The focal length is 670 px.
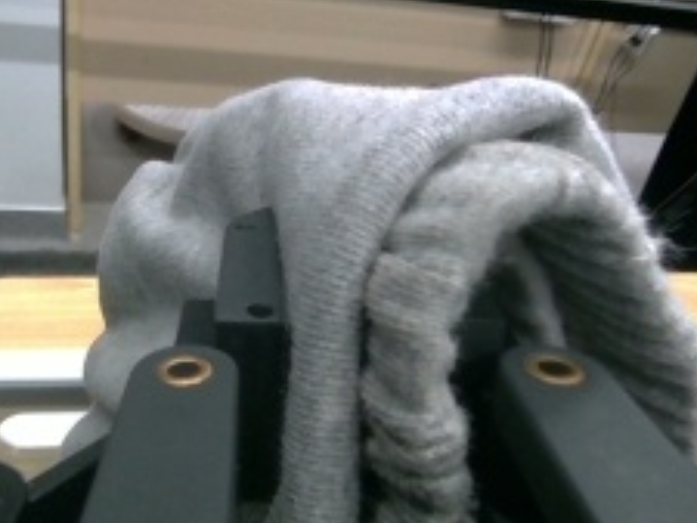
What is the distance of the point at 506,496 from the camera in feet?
0.250

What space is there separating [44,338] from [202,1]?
3.430ft

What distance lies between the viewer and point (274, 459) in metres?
0.081

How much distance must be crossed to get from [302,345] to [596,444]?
0.032 metres

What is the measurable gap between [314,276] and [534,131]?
36mm

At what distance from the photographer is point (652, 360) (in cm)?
9.6

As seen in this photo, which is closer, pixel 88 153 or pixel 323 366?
pixel 323 366

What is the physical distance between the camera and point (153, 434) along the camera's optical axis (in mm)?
61

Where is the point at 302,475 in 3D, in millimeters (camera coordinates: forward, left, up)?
(78, 6, -24)

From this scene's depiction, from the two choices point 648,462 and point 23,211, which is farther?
point 23,211

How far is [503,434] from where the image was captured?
0.073 meters

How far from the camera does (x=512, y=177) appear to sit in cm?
8.0

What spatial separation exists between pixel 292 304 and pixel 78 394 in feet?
0.666

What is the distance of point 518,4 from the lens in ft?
3.752

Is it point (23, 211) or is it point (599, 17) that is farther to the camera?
point (23, 211)

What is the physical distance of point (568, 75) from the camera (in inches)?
65.23

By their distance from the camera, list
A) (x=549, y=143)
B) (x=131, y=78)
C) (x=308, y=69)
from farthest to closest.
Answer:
(x=308, y=69)
(x=131, y=78)
(x=549, y=143)

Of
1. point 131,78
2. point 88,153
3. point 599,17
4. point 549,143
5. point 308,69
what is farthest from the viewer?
point 88,153

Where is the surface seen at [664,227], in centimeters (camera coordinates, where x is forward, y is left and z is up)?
(161.3, -70.3, 8.0)

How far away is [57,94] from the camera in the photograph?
126.2 cm

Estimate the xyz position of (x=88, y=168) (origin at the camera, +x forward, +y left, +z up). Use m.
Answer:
(1.697, 0.689, 0.245)

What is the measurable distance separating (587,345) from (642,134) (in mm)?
1881
